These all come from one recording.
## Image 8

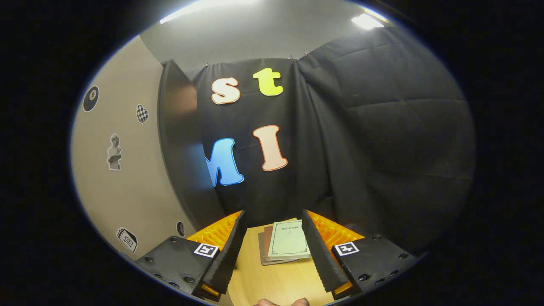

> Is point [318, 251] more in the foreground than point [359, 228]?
yes
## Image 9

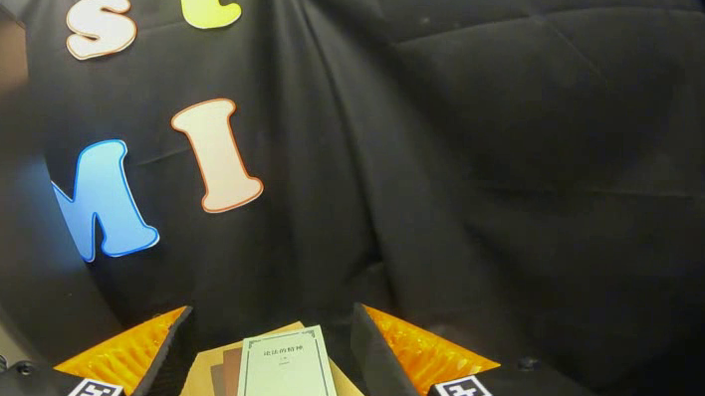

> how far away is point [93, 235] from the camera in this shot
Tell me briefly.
Maybe 21.0 in.
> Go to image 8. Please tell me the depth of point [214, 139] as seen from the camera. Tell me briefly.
Close to 28.8 in.
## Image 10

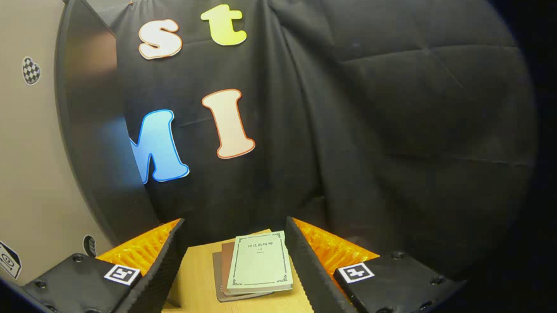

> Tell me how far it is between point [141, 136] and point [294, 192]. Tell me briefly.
About 26.7 in apart.
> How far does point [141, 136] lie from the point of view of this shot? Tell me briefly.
Roughly 24.0 in.
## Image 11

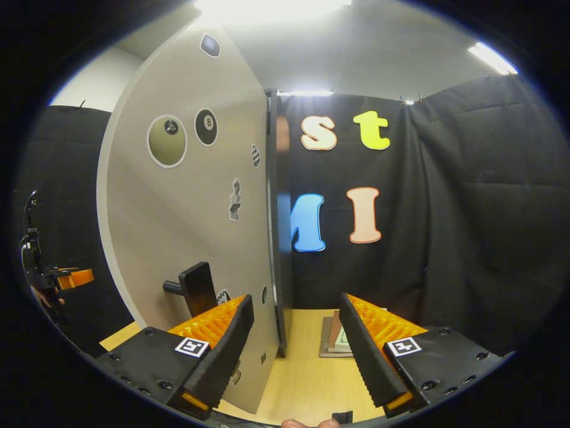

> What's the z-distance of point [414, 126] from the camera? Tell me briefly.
30.7 in, roughly.
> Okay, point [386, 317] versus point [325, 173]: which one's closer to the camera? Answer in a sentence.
Point [386, 317] is closer to the camera.
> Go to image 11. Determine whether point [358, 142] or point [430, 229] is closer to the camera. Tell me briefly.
Point [430, 229].
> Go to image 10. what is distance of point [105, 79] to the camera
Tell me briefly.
Roughly 12.4 in from the viewpoint.
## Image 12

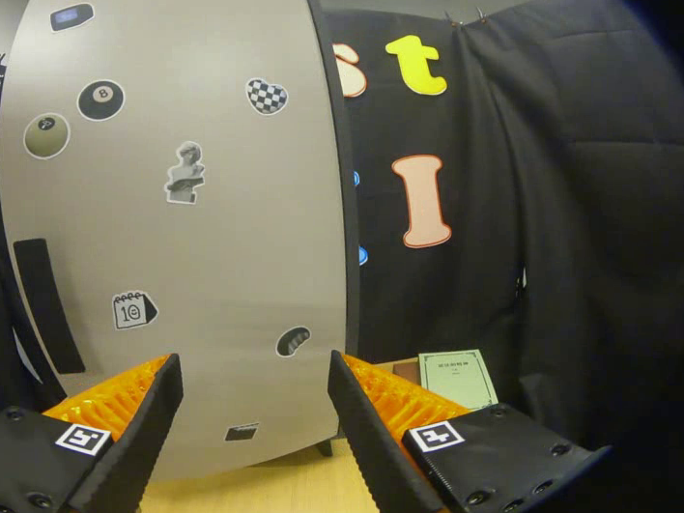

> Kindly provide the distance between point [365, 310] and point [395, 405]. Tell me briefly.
Close to 31.9 in.
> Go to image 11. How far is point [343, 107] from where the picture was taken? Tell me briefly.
Maybe 34.9 in.
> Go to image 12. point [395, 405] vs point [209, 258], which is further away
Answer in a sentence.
I think point [209, 258].
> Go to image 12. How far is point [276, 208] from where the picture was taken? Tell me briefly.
About 11.9 in from the camera.
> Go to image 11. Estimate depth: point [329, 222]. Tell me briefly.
Approximately 34.5 in.
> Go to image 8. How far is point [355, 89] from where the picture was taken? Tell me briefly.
Depth: 20.2 in.
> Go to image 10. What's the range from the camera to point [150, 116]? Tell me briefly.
Around 24.4 in.
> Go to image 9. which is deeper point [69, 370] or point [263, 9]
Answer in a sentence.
Point [263, 9] sits farther back.
